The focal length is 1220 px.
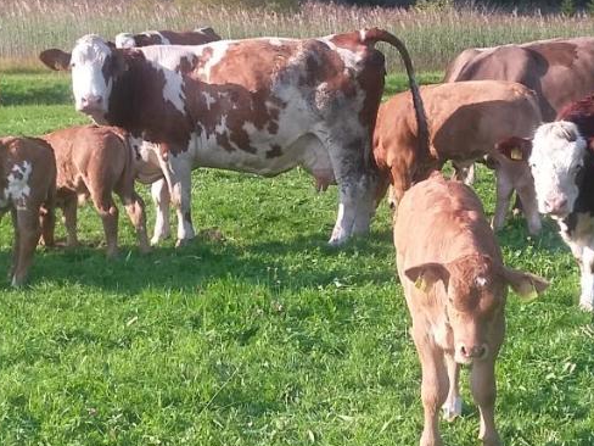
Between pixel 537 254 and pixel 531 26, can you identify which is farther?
pixel 531 26

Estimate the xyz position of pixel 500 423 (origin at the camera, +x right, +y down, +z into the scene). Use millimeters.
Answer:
(1110, 1096, 6844)

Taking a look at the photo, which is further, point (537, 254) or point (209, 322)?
point (537, 254)

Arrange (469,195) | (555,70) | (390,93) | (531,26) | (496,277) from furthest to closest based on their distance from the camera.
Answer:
(531,26) → (390,93) → (555,70) → (469,195) → (496,277)

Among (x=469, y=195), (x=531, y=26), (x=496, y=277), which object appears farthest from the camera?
(x=531, y=26)

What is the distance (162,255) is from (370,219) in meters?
2.22

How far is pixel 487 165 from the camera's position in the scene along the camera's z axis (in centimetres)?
1403

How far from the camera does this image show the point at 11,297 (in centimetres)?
975

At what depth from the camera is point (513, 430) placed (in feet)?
22.1

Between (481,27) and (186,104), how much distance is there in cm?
2121

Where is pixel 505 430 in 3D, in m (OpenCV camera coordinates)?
(1.12, 1.12, 6.74)

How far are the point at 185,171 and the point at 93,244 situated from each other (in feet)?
3.92

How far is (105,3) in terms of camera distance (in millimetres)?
35355

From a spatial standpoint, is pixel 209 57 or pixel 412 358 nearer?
pixel 412 358

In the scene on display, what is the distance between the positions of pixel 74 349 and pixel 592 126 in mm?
4207

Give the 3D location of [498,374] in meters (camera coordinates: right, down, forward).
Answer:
(1.22, 0.92, 7.62)

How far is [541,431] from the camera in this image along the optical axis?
6735 millimetres

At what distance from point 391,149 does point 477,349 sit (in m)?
6.62

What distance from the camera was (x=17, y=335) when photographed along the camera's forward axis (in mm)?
8608

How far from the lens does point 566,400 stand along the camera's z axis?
23.7 ft

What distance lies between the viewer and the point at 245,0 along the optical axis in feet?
116

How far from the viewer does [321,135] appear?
12.3m

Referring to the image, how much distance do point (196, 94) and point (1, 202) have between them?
8.46ft
